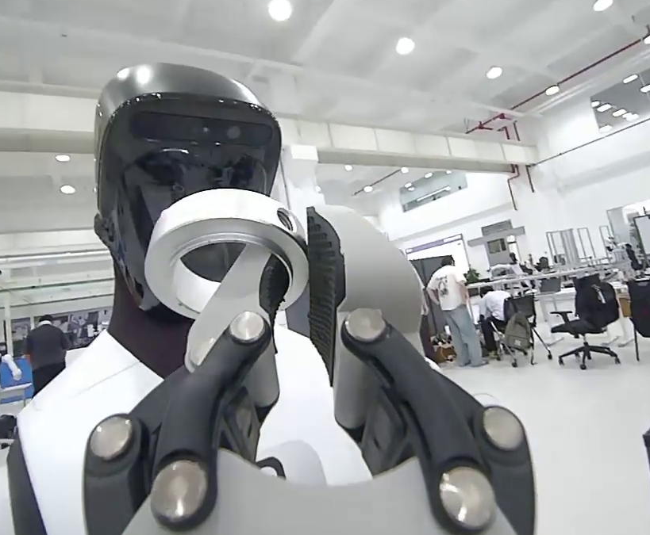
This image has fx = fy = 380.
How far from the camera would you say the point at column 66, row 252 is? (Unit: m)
5.670 m
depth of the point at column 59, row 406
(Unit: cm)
30.3 cm
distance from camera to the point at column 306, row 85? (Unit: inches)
209.5 in
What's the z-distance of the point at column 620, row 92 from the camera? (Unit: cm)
614.4 cm
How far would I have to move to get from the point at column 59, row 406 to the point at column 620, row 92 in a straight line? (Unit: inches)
335.6 in
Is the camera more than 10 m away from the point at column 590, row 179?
no
